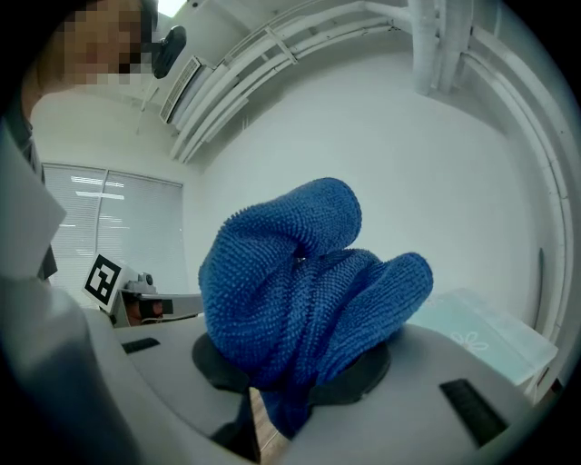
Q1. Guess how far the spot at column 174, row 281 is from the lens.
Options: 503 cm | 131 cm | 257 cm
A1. 131 cm

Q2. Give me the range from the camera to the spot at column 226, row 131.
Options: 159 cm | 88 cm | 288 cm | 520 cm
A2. 159 cm

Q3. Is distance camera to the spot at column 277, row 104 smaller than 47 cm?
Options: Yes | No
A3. No

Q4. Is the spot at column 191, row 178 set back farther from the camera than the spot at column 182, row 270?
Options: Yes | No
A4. Yes

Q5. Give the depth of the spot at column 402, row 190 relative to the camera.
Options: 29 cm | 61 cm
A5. 61 cm

